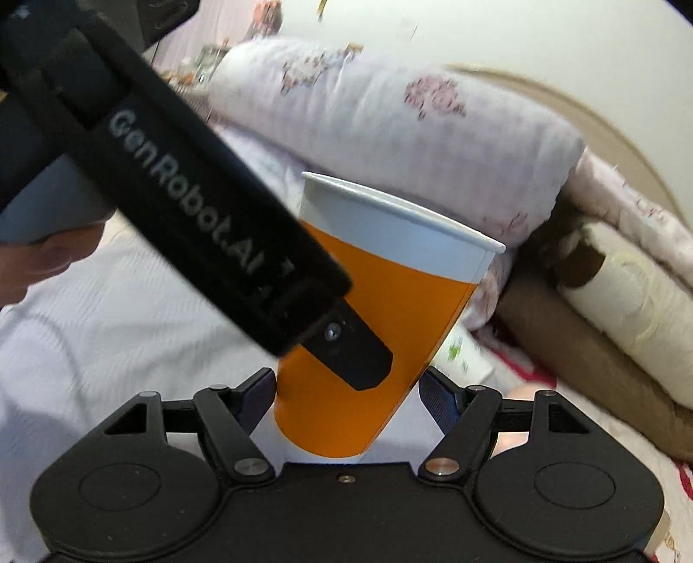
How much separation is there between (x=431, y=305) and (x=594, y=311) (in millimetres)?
462

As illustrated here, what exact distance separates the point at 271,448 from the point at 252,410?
9.5 centimetres

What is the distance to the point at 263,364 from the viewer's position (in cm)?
24.5

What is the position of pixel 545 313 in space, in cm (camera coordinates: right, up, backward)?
(31.0, -1.9, -43.4)

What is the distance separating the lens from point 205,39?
1.330m

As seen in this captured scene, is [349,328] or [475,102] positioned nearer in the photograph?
[349,328]

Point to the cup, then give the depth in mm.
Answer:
(381,312), 93 mm

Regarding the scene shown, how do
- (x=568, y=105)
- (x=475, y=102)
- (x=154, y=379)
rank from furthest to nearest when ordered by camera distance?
1. (x=568, y=105)
2. (x=475, y=102)
3. (x=154, y=379)

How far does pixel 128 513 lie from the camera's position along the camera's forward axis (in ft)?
0.121

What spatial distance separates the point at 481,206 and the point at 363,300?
350mm

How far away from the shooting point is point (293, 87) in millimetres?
414

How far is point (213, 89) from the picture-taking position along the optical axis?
48.7 cm

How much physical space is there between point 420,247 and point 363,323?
26mm

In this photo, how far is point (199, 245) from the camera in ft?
0.207

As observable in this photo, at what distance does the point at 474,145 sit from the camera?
0.332m

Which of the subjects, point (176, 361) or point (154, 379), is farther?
point (176, 361)

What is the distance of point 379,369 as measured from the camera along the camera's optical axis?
0.101 metres

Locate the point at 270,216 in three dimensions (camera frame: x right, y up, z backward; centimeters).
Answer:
(-1.6, 1.8, -6.7)
